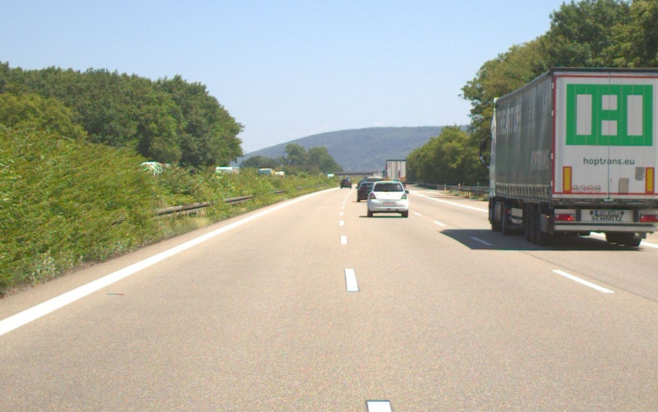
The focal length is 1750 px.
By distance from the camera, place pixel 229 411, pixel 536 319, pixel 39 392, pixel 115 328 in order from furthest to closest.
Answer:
pixel 536 319
pixel 115 328
pixel 39 392
pixel 229 411

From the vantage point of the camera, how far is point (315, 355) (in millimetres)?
15234

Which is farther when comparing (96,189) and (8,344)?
(96,189)

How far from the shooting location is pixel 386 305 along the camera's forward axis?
20807 millimetres

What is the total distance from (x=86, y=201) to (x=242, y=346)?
14177mm

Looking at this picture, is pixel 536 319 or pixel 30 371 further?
pixel 536 319

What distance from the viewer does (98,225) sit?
29.9 meters

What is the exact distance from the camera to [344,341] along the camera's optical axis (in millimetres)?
16494

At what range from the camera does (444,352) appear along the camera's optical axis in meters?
15.5

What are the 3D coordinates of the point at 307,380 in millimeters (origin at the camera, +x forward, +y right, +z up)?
(13246, -159, -1314)

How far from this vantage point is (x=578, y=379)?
1349 cm

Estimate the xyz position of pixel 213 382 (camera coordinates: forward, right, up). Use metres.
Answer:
(13.15, -0.86, -1.32)

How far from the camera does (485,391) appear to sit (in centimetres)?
1266

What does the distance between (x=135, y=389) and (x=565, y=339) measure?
5.57m

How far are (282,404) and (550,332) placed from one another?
625 cm

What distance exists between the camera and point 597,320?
1912cm

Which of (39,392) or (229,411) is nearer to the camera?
(229,411)

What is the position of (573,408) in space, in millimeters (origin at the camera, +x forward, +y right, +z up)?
(11725, 1648, -1353)

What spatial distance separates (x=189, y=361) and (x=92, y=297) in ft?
25.9

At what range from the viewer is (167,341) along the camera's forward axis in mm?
16443

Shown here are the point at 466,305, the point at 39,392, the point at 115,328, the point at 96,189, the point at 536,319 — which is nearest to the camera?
the point at 39,392

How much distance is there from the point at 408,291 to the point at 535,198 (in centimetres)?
2307

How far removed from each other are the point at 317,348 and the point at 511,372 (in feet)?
8.17
